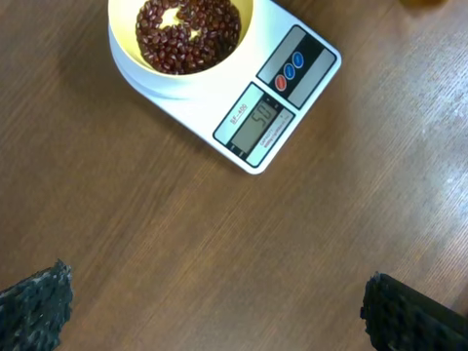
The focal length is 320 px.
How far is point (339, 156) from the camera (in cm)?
32.7
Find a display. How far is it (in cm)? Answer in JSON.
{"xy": [262, 116], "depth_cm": 31.2}
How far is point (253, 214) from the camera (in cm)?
32.5
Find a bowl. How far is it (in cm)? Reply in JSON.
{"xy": [167, 82], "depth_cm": 27.1}
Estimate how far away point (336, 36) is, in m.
0.335
